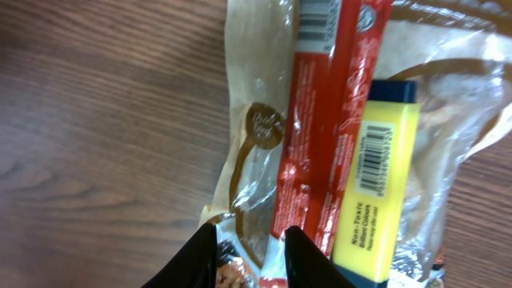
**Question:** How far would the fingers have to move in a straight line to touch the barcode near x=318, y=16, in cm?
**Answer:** 8 cm.

